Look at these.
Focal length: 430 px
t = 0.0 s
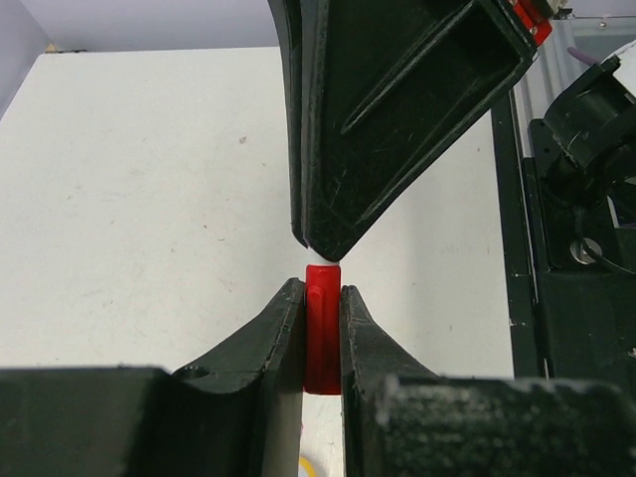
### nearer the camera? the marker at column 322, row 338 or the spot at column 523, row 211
the marker at column 322, row 338

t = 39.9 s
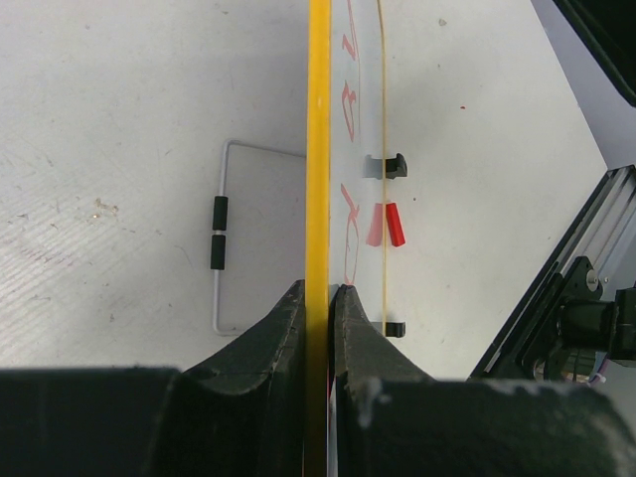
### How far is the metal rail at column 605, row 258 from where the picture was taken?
roughly 61.3 centimetres

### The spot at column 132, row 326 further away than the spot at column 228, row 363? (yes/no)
yes

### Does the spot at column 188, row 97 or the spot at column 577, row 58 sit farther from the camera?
the spot at column 577, row 58

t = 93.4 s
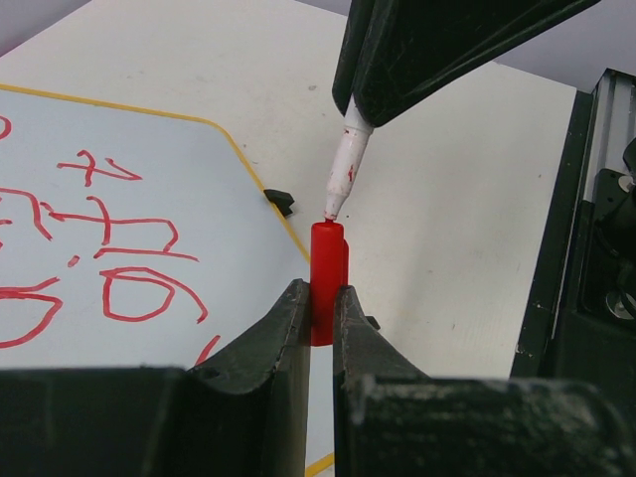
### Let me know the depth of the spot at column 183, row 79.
roughly 56.3 centimetres

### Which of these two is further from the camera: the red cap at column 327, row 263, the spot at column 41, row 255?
the spot at column 41, row 255

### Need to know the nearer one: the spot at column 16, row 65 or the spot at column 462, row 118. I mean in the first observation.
the spot at column 462, row 118

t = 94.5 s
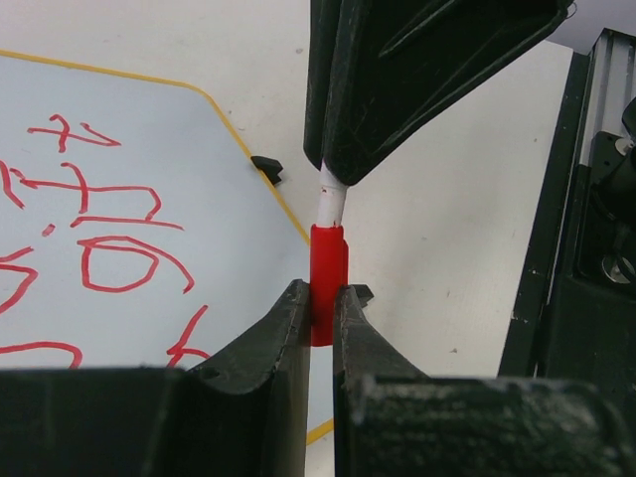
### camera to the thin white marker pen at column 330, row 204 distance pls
roughly 13.6 centimetres

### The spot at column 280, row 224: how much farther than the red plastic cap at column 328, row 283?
roughly 21.8 centimetres

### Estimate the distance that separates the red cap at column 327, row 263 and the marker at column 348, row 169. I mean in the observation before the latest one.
roughly 3.1 centimetres

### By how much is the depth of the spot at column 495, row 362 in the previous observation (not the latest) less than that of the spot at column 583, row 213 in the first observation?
8.0 centimetres

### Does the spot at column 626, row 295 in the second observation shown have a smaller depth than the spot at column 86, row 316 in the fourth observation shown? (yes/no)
no

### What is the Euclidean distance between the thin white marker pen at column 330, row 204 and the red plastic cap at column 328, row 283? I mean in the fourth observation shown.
roughly 2.6 centimetres

